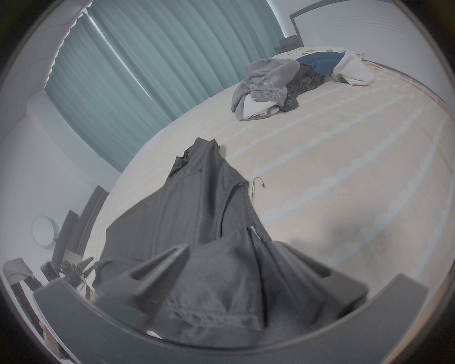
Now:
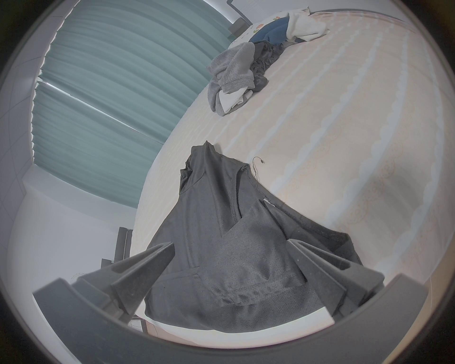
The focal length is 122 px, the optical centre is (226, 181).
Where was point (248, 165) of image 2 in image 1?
[247, 183]
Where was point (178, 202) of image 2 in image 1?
[162, 188]
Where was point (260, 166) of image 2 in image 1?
[259, 189]
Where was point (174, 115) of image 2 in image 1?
[193, 99]
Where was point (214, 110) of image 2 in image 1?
[233, 111]
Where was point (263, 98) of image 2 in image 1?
[287, 120]
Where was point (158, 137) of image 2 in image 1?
[168, 113]
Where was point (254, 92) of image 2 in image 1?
[280, 111]
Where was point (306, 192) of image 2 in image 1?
[297, 237]
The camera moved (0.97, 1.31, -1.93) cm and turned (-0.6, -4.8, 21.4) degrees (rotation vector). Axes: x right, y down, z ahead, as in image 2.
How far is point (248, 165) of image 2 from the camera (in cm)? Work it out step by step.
Same point in image 1: (247, 183)
Lens distortion: small
Corrected for the turn = (247, 183) rotated by (0.6, 4.8, -21.4) degrees = (256, 172)
Disparity in x = 256 - 248 = 8 px, too small to triangulate
Depth by eye ~ 20.7 cm
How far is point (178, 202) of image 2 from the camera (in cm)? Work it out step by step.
Same point in image 1: (162, 188)
Lens distortion: too large to triangulate
Depth by eye ~ 34.4 cm
